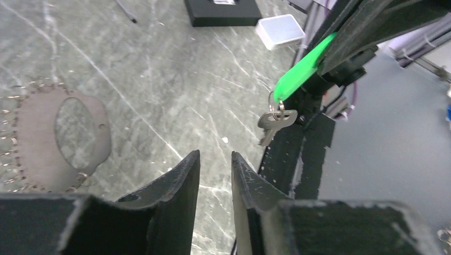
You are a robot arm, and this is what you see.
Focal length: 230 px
<question>how much further forward from the gripper tips to the green key
Use cm. Just the number.</question>
<answer>1.5</answer>
<question>Is the green key located at the right of the gripper, in this picture? (Y/N)</question>
<answer>Y</answer>
